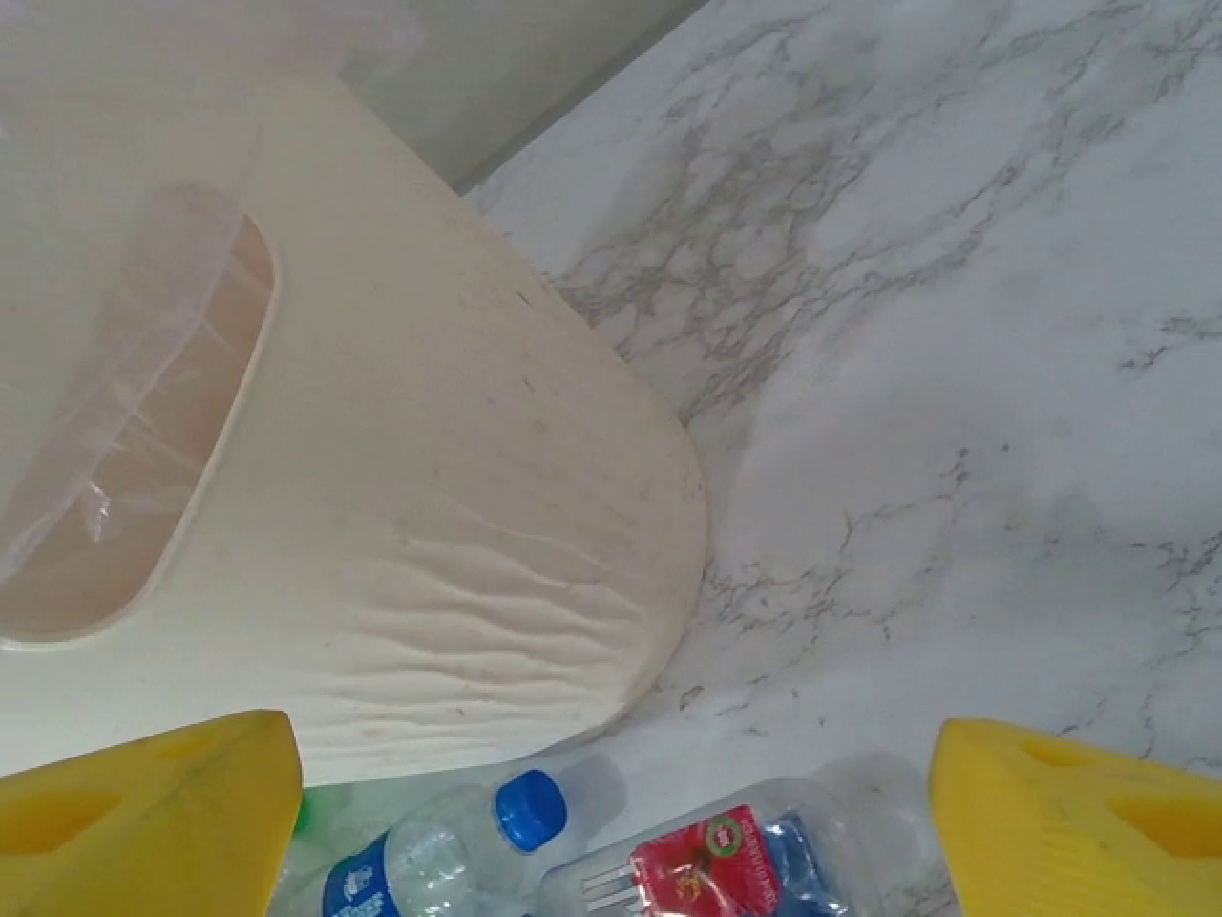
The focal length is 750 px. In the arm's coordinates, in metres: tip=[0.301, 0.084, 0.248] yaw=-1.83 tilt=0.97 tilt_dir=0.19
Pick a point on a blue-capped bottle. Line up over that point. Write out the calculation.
Blue-capped bottle: pixel (449, 849)
Where the gripper would land: (958, 778)
Error right in the picture ~ -0.206 m
Error up in the picture ~ -0.030 m
Picture right, in the arm's axes = (cos(yaw), sin(yaw)) = (cos(-1.83), sin(-1.83)) = (-0.256, -0.967)
Picture up, in the arm's axes = (-sin(yaw), cos(yaw)) = (0.967, -0.256)
Move = error right * picture right + error up * picture up = -0.206 * (-0.256, -0.967) + (-0.030) * (0.967, -0.256) = (0.024, 0.207) m
Goal = tip + move = (0.301, 0.084) + (0.024, 0.207) = (0.325, 0.291) m
Length of the move = sqrt(0.024**2 + 0.207**2) = 0.208 m
Lined up before the move (within 0.02 m)? 0.208 >= 0.02, so no
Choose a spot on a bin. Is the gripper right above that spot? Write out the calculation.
Bin: pixel (384, 518)
Where the gripper would land: (958, 778)
Error right in the picture ~ -0.090 m
Error up in the picture ~ 0.057 m
Picture right, in the arm's axes = (cos(yaw), sin(yaw)) = (cos(-1.83), sin(-1.83)) = (-0.256, -0.967)
Picture up, in the arm's axes = (-sin(yaw), cos(yaw)) = (0.967, -0.256)
Move = error right * picture right + error up * picture up = -0.090 * (-0.256, -0.967) + 0.057 * (0.967, -0.256) = (0.078, 0.072) m
Goal = tip + move = (0.301, 0.084) + (0.078, 0.072) = (0.379, 0.156) m
Length of the move = sqrt(0.078**2 + 0.072**2) = 0.106 m
Lined up (within 0.02 m)? 0.106 >= 0.02, so no
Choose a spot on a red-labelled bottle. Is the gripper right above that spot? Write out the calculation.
Red-labelled bottle: pixel (716, 862)
Where the gripper would land: (958, 778)
Error right in the picture ~ -0.073 m
Error up in the picture ~ -0.028 m
Picture right, in the arm's axes = (cos(yaw), sin(yaw)) = (cos(-1.83), sin(-1.83)) = (-0.256, -0.967)
Picture up, in the arm's axes = (-sin(yaw), cos(yaw)) = (0.967, -0.256)
Move = error right * picture right + error up * picture up = -0.073 * (-0.256, -0.967) + (-0.028) * (0.967, -0.256) = (-0.008, 0.078) m
Goal = tip + move = (0.301, 0.084) + (-0.008, 0.078) = (0.293, 0.162) m
Length of the move = sqrt((-0.008)**2 + 0.078**2) = 0.078 m
Lined up (within 0.02 m)? 0.078 >= 0.02, so no
